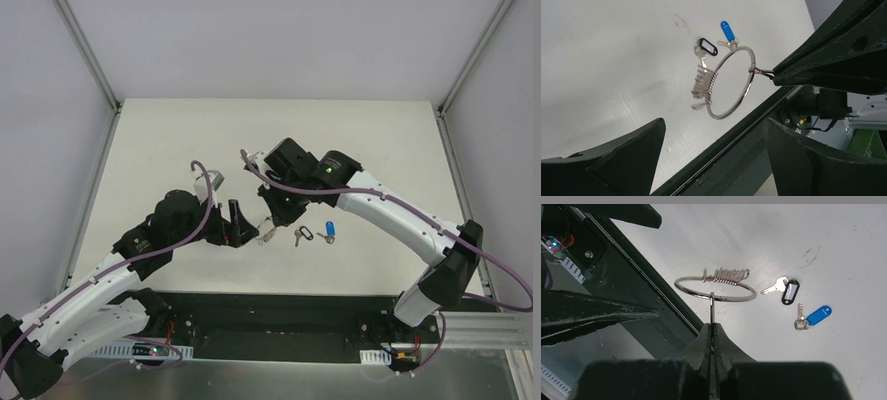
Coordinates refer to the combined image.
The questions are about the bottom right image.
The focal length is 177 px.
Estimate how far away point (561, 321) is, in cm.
8.5
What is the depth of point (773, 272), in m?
0.31
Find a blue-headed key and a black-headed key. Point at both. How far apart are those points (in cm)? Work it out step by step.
Blue-headed key: pixel (818, 315), depth ≈ 32.1 cm
Black-headed key: pixel (790, 291), depth ≈ 31.2 cm
Gap across the image ≈ 7.1 cm
Depth gap = 32.1 − 31.2 = 0.9 cm
Straight-line distance = √(gap across the image² + depth gap²) = √(7.1² + 0.9²) = 7.2 cm
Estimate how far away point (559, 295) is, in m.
0.08
